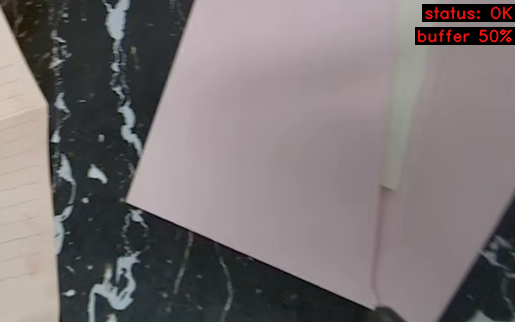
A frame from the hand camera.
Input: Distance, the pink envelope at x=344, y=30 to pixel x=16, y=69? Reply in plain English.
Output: The Euclidean distance from the pink envelope at x=344, y=30 to pixel x=16, y=69 measures 0.164 metres.
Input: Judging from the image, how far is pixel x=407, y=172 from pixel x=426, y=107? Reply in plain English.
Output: The 3D distance between pixel x=407, y=172 and pixel x=426, y=107 comes to 0.026 metres.
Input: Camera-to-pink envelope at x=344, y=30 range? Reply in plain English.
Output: The distance from the camera to the pink envelope at x=344, y=30 is 0.202 metres.
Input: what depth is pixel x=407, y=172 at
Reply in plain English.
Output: Looking through the camera, pixel x=407, y=172 is about 0.191 metres away.
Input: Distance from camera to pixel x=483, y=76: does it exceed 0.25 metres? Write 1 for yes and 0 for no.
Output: 0
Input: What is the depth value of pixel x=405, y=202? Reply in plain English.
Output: From the lens, pixel x=405, y=202 is about 0.190 metres away.
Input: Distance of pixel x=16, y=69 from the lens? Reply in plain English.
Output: The distance from the camera to pixel x=16, y=69 comes out to 0.212 metres.
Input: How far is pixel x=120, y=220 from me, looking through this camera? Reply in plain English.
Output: The photo places pixel x=120, y=220 at a depth of 0.208 metres.
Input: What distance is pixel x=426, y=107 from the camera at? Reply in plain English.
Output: The depth of pixel x=426, y=107 is 0.192 metres.
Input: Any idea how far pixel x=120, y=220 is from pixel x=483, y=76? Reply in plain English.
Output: The straight-line distance between pixel x=120, y=220 and pixel x=483, y=76 is 0.161 metres.
